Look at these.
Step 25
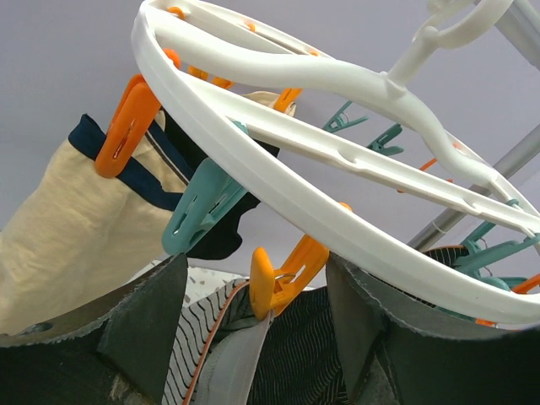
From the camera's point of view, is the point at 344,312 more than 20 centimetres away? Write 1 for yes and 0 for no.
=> 0
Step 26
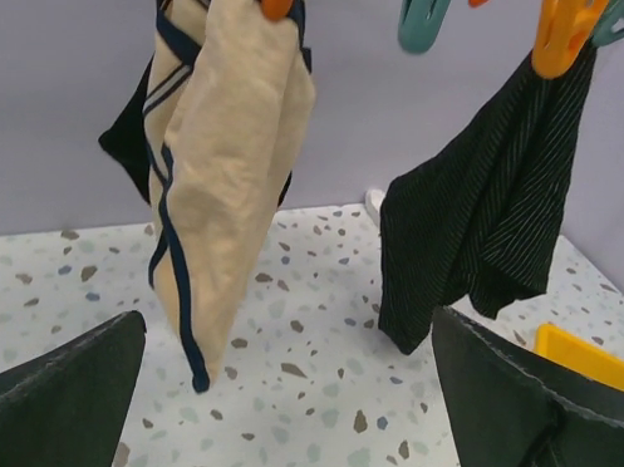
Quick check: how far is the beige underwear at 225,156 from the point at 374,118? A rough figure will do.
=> ~51 centimetres
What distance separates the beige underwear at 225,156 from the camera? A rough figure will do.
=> ~22 centimetres
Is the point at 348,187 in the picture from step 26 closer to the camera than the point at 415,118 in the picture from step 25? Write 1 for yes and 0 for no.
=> 0
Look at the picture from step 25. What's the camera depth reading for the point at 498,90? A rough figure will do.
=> ~53 centimetres
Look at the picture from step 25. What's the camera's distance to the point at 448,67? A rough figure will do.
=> ~48 centimetres
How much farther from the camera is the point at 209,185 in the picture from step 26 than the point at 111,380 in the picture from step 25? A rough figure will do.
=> 14 centimetres
